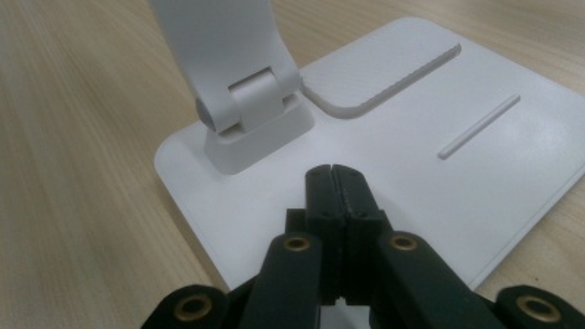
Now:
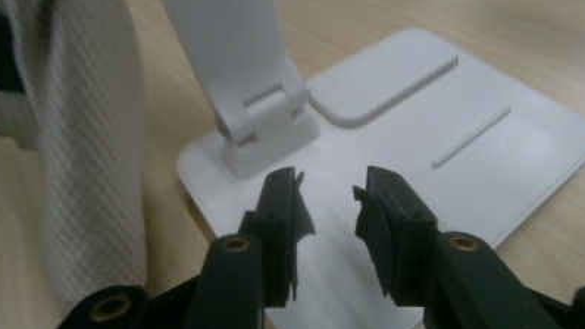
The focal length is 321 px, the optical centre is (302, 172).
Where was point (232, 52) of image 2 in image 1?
[214, 27]
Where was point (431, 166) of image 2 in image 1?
[437, 157]
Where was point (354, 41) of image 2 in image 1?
[349, 33]
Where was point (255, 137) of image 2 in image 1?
[241, 125]
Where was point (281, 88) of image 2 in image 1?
[270, 71]
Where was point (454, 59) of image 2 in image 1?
[457, 47]
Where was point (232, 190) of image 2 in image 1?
[217, 186]
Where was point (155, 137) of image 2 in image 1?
[134, 133]
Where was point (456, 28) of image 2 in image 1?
[455, 19]
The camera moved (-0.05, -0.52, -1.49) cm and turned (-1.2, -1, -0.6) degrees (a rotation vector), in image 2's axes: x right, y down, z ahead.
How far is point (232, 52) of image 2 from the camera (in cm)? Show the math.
Match in image 1: (214, 27)
Lens distortion: small
Corrected for the turn = (214, 27) rotated by (1.2, 1, 0.6) degrees = (221, 19)
Parallax in y = 19 − 52 = -33 px
Pixels from centre = 19 − 172 = -153 px
Depth = (focal length × move down − pixels from centre × move ahead) ÷ parallax = (321 × (-0.52) − (-153) × (-1.49)) ÷ (-33) = (-166.92 − 227.97) ÷ (-33) = -394.89 ÷ (-33) = 12.0 cm
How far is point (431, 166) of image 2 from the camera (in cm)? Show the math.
Match in image 1: (437, 157)
Lens distortion: small
Corrected for the turn = (437, 157) rotated by (1.2, 1, 0.6) degrees = (444, 152)
Parallax in y = 152 − 166 = -14 px
Pixels from centre = 152 − 172 = -20 px
Depth = (focal length × move down − pixels from centre × move ahead) ÷ parallax = (321 × (-0.52) − (-20) × (-1.49)) ÷ (-14) = (-166.92 − 29.8) ÷ (-14) = -196.72 ÷ (-14) = 14.1 cm
